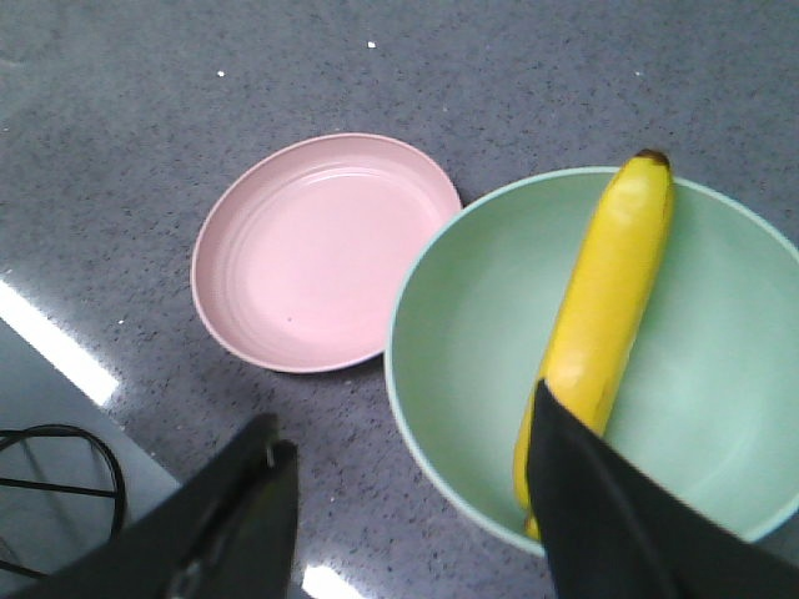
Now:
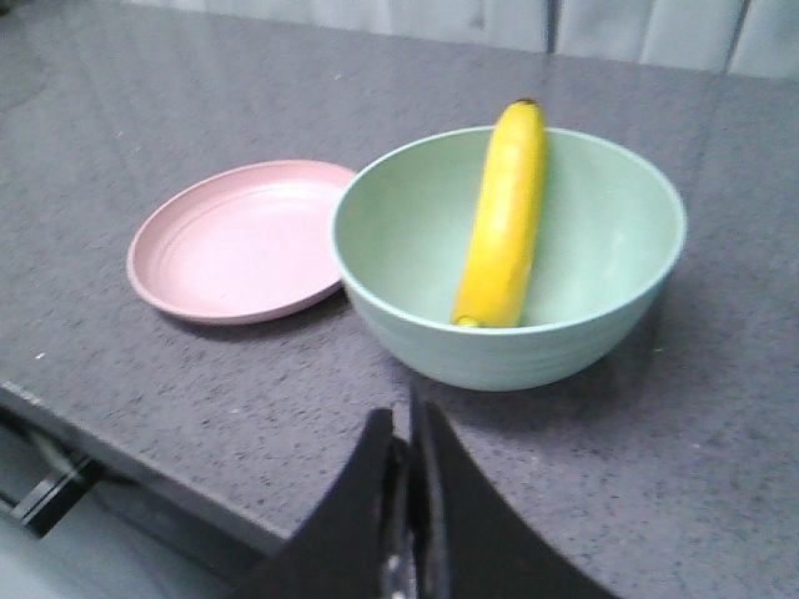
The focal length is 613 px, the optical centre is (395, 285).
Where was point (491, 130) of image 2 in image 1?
[608, 175]
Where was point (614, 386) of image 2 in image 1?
hidden
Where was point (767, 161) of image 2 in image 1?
out of view
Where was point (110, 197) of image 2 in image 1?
[179, 153]
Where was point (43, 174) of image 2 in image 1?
[111, 110]
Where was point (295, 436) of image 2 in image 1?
[359, 519]
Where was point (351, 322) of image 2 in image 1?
hidden
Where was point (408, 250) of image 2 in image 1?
[493, 305]
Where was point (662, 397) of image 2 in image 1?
[776, 539]
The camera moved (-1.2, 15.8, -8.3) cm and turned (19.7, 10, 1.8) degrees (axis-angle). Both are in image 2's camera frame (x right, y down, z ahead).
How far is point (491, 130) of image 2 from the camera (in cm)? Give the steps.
In image 1: (608, 175)
Lens distortion: small
Without the rotation = (608, 175) rotated by (-19.7, -10, -1.8) degrees = (492, 384)
Parallax in y = 384 − 130 = 254 px
Pixels from centre = 384 − 285 = 99 px
Depth = (focal length × move down − pixels from centre × move ahead) / parallax = (613 × 15.8 − 99 × (-8.3)) / 254 = (9685.4 − (-821.7)) / 254 = 10507.1 / 254 = 41.4 cm
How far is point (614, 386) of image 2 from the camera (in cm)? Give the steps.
In image 1: hidden, so can't triangulate
Depth ≈ 37.0 cm
